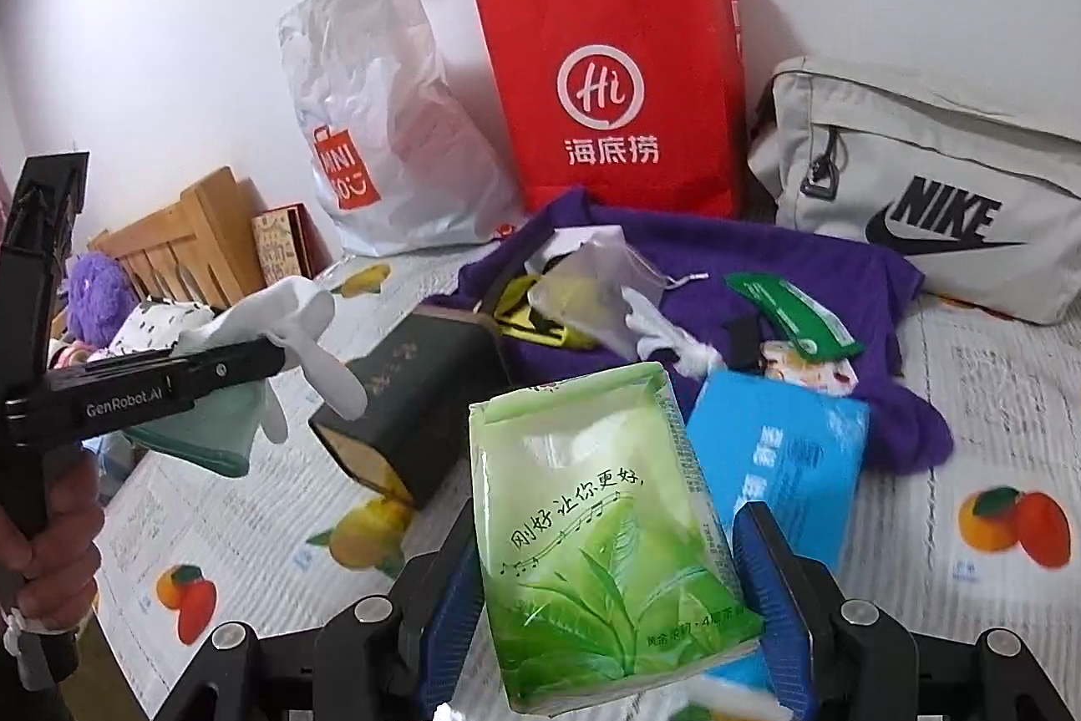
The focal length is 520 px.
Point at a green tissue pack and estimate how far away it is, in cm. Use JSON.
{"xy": [608, 575], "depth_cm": 9.3}
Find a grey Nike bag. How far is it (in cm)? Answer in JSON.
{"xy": [1003, 205], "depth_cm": 31.1}
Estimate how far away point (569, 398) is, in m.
0.115
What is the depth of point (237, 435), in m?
0.184
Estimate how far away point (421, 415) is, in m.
0.279
